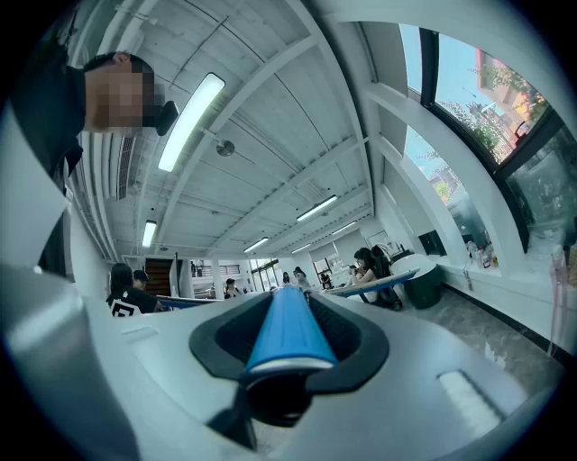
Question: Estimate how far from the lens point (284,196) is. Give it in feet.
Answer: That's 10.0 ft.

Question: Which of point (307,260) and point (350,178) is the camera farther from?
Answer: Point (307,260), by depth.

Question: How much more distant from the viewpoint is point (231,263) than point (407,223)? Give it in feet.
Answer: Approximately 4.8 ft.

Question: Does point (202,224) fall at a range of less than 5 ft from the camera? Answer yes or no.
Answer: No.

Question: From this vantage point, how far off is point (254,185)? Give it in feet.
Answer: 8.1 ft, roughly.

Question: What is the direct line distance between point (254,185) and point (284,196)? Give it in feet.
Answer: Roughly 2.6 ft.

